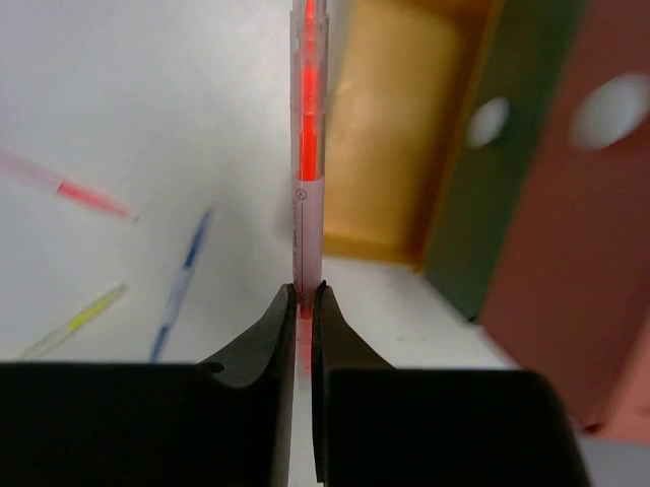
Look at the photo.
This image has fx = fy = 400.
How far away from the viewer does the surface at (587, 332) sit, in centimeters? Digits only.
12.3
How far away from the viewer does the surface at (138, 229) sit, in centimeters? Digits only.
29.4
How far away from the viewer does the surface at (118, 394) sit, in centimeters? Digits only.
3.2
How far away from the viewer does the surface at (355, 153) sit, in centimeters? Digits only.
29.9
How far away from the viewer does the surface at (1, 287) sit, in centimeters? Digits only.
29.2
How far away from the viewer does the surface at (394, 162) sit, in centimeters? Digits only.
30.3
